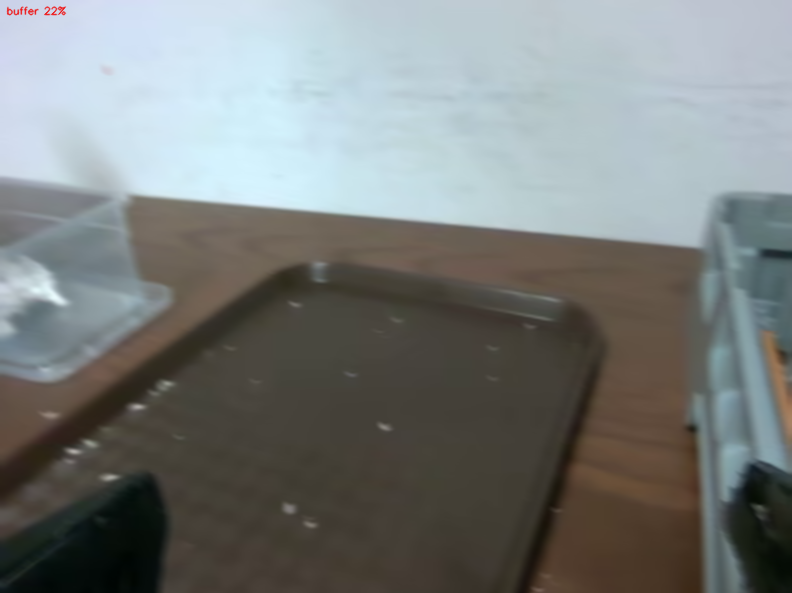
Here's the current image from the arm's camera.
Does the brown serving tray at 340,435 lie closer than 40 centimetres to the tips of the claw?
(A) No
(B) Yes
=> B
